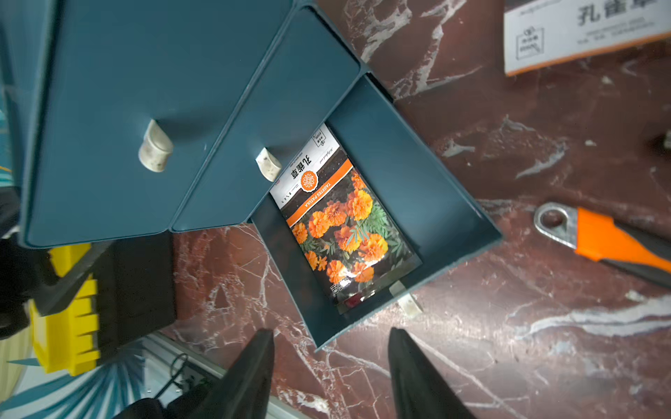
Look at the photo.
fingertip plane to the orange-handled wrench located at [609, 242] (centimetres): 7
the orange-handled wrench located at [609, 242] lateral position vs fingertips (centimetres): right 18
